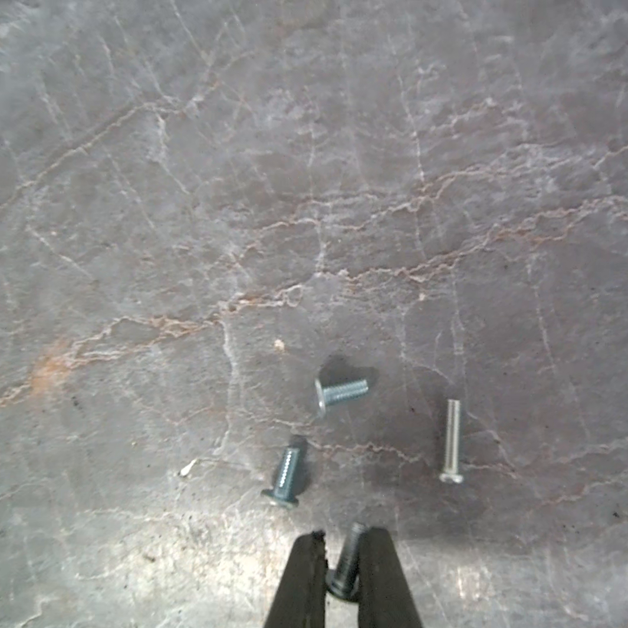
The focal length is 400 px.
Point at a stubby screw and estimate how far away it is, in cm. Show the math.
Pixel: (332, 394)
Opposite edges: (317, 397), (368, 391)
Span in the image = √((368 − 317)² + (397 − 391)²) = 51 px
Physical span ≈ 1.5 cm
Distance = focal length × physical span / span in the image = 400 × 1.5 / 51 = 11.8 cm
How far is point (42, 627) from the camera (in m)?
0.134
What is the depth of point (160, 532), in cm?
12.9
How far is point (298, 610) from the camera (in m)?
0.073
